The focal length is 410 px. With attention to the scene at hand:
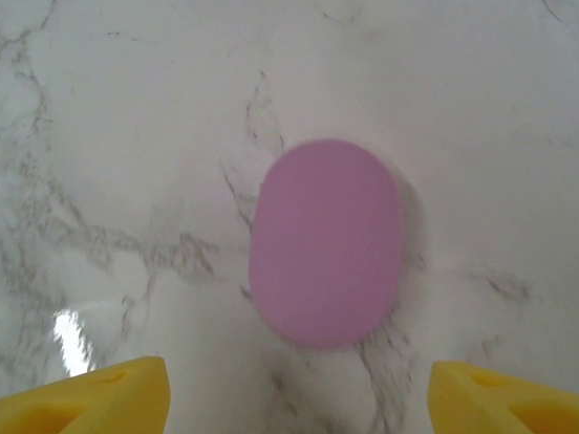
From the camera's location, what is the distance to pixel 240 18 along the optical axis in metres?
0.17

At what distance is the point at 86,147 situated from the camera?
15.1 cm

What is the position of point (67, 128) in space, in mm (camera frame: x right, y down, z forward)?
(-83, -33, 154)

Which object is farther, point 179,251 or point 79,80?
point 79,80

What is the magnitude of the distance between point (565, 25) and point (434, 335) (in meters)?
0.14

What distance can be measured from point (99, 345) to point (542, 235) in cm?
14.7

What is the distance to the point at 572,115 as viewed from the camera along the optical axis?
0.15 metres

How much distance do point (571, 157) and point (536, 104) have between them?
0.02m

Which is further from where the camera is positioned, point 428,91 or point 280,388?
point 428,91

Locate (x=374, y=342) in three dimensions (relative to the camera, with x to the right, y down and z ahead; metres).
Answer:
(0.026, 0.038, 0.124)

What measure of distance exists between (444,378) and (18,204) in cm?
14.5

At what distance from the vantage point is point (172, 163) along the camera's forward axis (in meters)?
0.15

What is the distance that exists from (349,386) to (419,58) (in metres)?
0.12

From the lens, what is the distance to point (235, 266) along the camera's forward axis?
0.13 m

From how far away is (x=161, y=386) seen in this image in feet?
0.29

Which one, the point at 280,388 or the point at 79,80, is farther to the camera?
the point at 79,80

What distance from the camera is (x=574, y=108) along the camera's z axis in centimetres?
14.9

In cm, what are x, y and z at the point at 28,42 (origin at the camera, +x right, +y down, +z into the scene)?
(-10.6, -7.1, 16.8)

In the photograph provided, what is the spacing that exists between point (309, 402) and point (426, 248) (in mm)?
60

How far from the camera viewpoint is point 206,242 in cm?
13.7

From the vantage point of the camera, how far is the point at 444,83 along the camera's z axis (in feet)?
0.51
